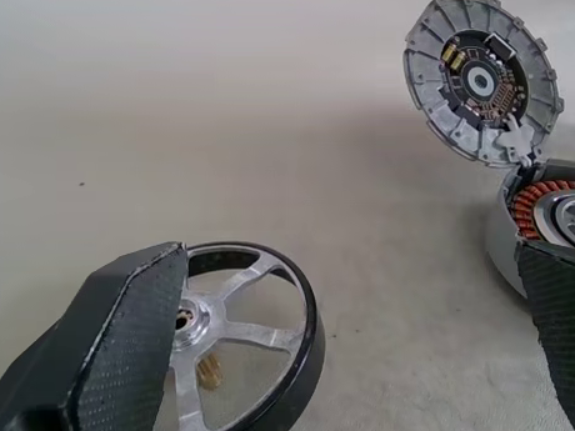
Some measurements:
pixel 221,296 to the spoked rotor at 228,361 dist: 3 centimetres
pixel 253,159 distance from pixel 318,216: 5 centimetres
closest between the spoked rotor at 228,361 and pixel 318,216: The spoked rotor at 228,361
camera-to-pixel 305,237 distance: 21 centimetres
